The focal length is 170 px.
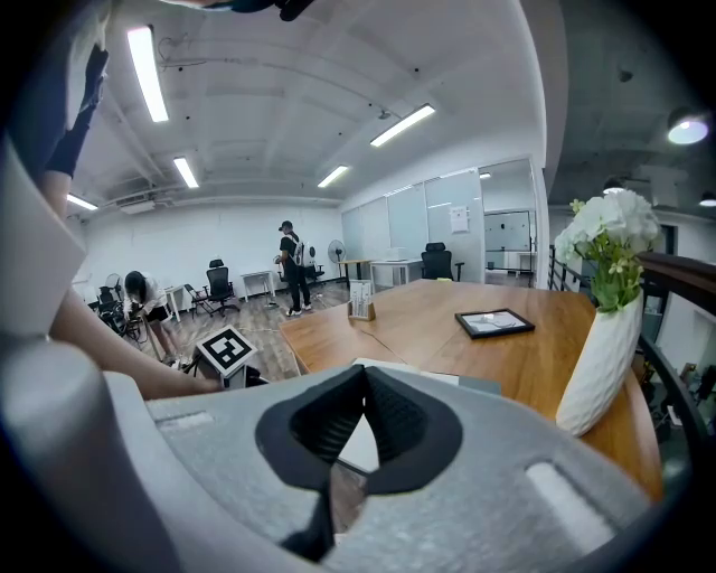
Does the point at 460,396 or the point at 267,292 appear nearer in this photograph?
the point at 460,396

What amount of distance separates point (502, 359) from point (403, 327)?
0.293m

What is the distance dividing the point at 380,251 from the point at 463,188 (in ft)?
8.236

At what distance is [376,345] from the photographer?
17.24 inches

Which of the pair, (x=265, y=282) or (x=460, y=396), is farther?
(x=265, y=282)

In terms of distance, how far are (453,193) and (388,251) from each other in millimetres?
1774

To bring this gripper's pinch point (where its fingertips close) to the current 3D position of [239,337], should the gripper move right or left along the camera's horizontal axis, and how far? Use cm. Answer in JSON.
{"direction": "left", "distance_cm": 17.5}

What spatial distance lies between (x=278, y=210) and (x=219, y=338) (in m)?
5.662

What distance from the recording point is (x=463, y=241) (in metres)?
2.901

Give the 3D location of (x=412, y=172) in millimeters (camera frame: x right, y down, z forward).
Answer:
(1170, -2539, 3399)

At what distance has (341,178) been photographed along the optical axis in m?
4.658

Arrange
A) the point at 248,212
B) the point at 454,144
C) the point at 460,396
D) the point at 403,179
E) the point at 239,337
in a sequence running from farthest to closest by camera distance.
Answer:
1. the point at 248,212
2. the point at 403,179
3. the point at 454,144
4. the point at 239,337
5. the point at 460,396

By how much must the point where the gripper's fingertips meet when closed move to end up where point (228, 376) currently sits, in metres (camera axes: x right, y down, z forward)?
(-0.159, 0.064, 0.057)

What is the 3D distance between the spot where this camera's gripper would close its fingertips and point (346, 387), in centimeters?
2.3

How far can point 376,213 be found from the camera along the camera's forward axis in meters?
4.461

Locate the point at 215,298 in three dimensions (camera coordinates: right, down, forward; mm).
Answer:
(-3249, 333, 3074)

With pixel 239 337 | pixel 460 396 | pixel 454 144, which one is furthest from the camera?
pixel 454 144

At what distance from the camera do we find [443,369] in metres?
0.307

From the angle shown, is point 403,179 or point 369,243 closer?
point 403,179

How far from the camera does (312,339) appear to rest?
0.501 metres

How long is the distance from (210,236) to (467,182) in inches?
249.86

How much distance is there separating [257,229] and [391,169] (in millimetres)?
4109

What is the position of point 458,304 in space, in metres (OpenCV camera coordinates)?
(0.398, 0.089, 0.638)

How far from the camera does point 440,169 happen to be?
114.37 inches

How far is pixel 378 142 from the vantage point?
2.447m

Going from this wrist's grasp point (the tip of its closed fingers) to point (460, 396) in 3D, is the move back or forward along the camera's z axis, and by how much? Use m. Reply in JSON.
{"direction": "back", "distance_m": 0.042}

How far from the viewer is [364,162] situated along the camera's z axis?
12.586ft
